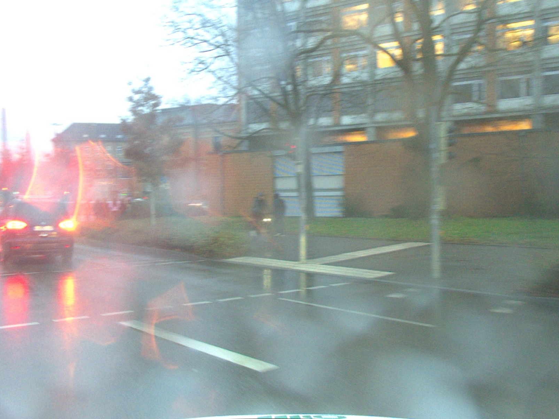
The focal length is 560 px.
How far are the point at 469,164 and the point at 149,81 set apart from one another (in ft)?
67.3

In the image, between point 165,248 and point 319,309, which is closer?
point 319,309

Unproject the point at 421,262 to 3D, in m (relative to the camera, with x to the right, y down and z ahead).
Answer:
(3.57, 1.26, 14.24)

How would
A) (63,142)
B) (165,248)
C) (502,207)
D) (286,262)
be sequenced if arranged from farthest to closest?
(63,142)
(502,207)
(165,248)
(286,262)

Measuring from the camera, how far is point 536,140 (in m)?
31.7

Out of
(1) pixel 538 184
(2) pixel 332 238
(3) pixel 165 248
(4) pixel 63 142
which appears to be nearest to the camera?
(3) pixel 165 248

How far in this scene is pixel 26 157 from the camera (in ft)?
134

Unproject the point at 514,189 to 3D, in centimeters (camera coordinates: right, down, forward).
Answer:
(1346, -110, 3248)

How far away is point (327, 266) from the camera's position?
14291mm

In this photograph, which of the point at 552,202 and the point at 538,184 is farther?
the point at 538,184

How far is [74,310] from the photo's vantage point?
8535mm

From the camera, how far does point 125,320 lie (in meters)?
7.66

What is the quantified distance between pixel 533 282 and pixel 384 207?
27041mm

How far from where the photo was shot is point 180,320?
7.90 metres

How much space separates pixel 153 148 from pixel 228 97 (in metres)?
5.62

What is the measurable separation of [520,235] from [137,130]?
13.7m

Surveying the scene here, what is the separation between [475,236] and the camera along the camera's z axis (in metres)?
18.9

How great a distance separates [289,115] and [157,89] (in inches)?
217

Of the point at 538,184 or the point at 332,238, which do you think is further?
the point at 538,184

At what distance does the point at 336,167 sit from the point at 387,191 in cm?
418

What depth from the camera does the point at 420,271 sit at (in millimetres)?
12983

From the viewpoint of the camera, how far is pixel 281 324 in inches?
298

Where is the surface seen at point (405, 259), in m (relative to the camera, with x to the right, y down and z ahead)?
(3.26, 1.24, 14.71)
